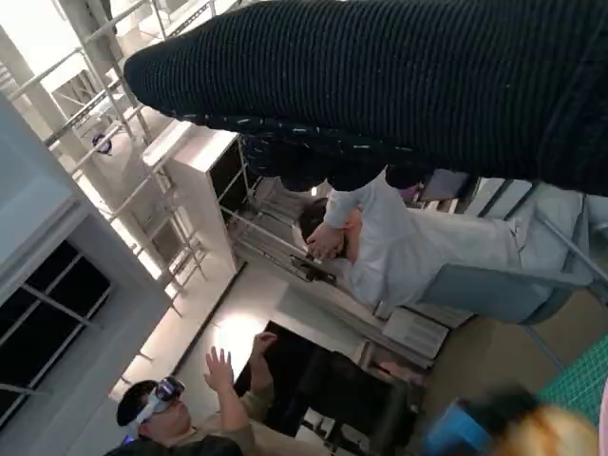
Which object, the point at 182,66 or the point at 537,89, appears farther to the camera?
the point at 182,66

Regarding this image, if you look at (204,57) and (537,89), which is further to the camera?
(204,57)

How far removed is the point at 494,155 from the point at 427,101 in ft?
0.05

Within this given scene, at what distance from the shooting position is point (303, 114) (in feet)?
0.24

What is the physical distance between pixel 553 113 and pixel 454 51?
1.8cm

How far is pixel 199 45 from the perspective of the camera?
0.08 meters

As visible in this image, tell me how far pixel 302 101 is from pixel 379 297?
3.731 ft

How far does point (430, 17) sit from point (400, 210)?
102.9 cm

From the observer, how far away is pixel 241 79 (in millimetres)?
76

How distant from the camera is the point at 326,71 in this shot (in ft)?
0.22

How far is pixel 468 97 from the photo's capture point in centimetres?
6.1

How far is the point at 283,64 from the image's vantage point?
7.1cm

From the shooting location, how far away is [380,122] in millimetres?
68

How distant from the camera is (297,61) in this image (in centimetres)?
7.0

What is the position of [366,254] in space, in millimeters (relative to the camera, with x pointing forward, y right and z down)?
(1105, 183, 80)

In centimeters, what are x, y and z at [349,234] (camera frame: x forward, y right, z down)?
(116.7, 14.1, 2.3)

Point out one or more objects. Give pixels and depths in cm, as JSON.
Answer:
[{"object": "glove", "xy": [399, 85], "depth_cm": 6.4}]
